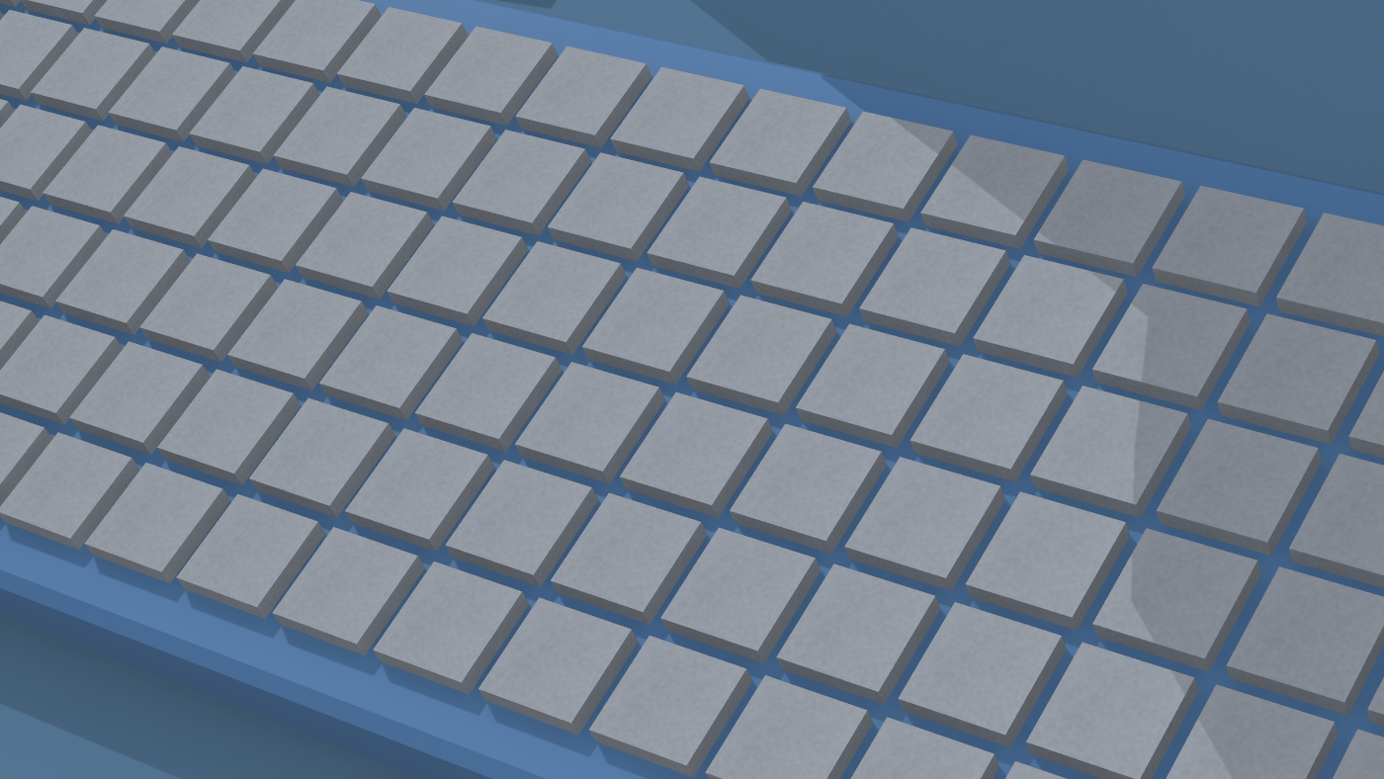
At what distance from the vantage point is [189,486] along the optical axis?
457 millimetres

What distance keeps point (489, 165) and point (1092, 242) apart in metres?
0.103

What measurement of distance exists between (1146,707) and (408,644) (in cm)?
10.6

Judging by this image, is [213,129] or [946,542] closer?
[946,542]

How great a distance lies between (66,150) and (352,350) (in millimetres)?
83

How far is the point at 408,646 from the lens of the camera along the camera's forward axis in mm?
424

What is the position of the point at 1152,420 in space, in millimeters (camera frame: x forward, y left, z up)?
(410, -62, -4)

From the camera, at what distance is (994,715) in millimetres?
388

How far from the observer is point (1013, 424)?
417 millimetres

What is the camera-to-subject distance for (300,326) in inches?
18.57

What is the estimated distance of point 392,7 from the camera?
51.9 cm

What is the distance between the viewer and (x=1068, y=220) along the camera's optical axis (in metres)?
0.437

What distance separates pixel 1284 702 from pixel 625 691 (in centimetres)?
8.8

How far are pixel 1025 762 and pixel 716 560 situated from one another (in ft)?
0.183

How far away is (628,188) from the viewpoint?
0.469m

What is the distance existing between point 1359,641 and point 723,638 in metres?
0.085

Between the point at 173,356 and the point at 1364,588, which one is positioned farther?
the point at 173,356

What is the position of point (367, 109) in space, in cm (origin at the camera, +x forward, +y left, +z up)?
(49.9, 5.3, 4.6)

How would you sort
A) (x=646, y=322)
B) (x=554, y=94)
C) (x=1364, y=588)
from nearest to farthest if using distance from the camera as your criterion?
1. (x=1364, y=588)
2. (x=646, y=322)
3. (x=554, y=94)

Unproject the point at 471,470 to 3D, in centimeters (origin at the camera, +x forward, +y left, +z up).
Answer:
(44.2, 3.2, -1.2)

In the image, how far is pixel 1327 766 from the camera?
0.372 meters

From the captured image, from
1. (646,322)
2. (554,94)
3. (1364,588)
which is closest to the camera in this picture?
(1364,588)
